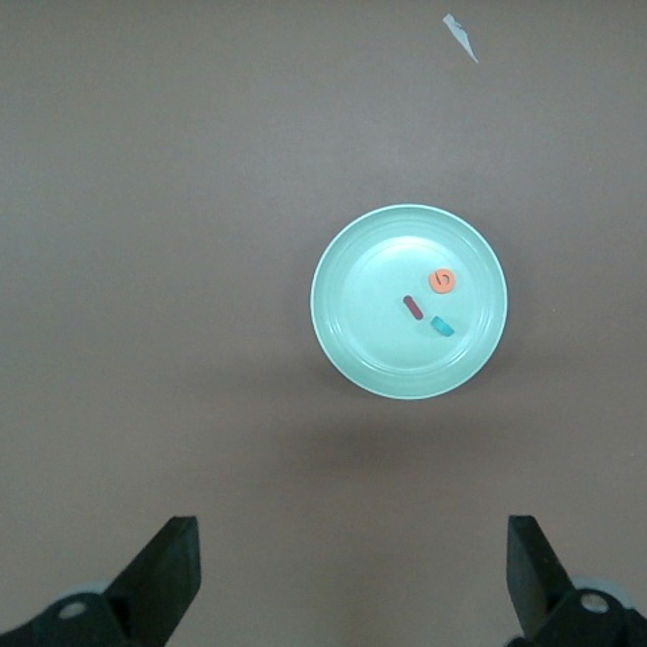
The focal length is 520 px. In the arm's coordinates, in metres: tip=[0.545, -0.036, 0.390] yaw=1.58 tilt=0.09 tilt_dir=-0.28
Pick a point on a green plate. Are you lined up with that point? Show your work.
Green plate: at (379, 262)
Where the gripper would land: (388, 322)
Gap right in the image ~ -0.008 m
Gap up in the image ~ 0.063 m
Image right, in the arm's axes = (cos(yaw), sin(yaw)) = (cos(1.58), sin(1.58)) = (-0.009, 1.000)
Image up, in the arm's axes = (-sin(yaw), cos(yaw)) = (-1.000, -0.009)
Move = gap right * image right + gap up * image up = -0.008 * (-0.009, 1.000) + 0.063 * (-1.000, -0.009) = (-0.063, -0.009) m
Goal = tip + move = (0.545, -0.036) + (-0.063, -0.009) = (0.482, -0.045) m
Distance to move = sqrt((-0.063)**2 + (-0.009)**2) = 0.064 m
Lined up (within 0.02 m)? 0.064 >= 0.02, so no
